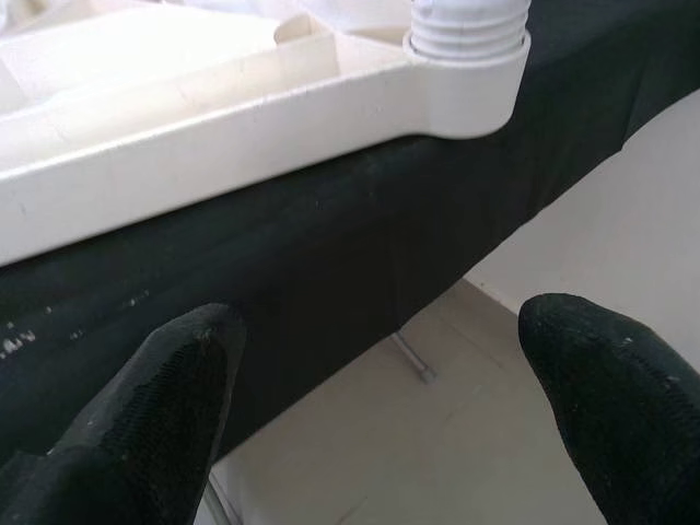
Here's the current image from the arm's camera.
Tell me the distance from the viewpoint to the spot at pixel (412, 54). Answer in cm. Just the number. 21.8
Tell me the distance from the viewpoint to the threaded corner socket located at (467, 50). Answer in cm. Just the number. 20.6
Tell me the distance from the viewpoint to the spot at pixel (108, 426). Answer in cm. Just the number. 6.0
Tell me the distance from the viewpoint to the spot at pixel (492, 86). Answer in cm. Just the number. 22.0
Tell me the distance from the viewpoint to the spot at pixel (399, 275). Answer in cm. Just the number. 27.1
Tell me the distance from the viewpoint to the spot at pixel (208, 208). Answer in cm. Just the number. 22.2
